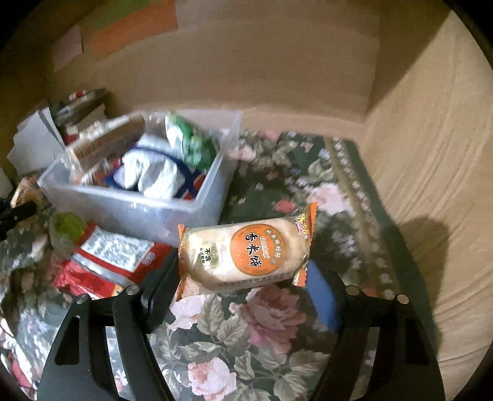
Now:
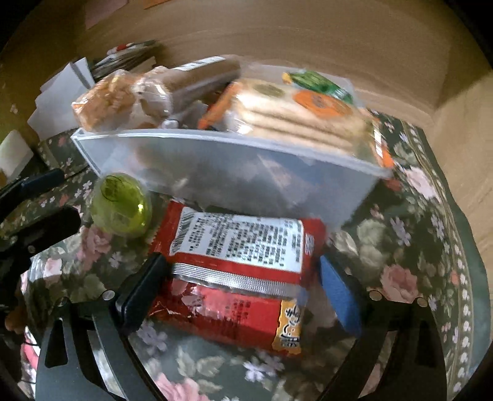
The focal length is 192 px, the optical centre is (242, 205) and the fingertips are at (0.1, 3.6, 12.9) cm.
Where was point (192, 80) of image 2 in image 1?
[96, 146]
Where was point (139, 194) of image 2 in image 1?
[80, 226]
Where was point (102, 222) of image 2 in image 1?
[56, 245]
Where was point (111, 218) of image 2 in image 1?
[61, 243]
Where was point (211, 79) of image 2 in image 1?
[112, 142]
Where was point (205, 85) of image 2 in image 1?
[108, 147]
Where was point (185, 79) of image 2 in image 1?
[91, 147]
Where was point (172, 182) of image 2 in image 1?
[95, 219]
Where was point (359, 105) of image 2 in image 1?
[233, 146]
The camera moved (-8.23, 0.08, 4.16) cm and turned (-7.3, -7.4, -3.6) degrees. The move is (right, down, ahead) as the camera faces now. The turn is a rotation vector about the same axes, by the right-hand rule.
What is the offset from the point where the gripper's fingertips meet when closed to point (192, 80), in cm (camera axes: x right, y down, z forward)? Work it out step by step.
Same point in image 1: (96, 146)
Lens distortion: too large to triangulate
Depth by eye ≈ 11.8 cm
Right of the camera ≈ -3.7 cm
Down from the camera ≈ -9.4 cm
From the fingertips = (right, down, depth) − fingertips = (-3.7, -9.4, 11.8) − (0.1, 3.6, 12.9) = (-3.8, -13.0, -1.1) cm
Between the fingers? no
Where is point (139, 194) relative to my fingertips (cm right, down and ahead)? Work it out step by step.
Same point in image 1: (80, 226)
Lens distortion: too large to triangulate
Depth by eye ≈ 13.9 cm
Right of the camera ≈ -8.4 cm
Down from the camera ≈ -0.9 cm
From the fingertips = (right, down, depth) − fingertips = (-8.4, -0.9, 13.9) − (0.1, 3.6, 12.9) = (-8.5, -4.5, 1.0) cm
Between the fingers? no
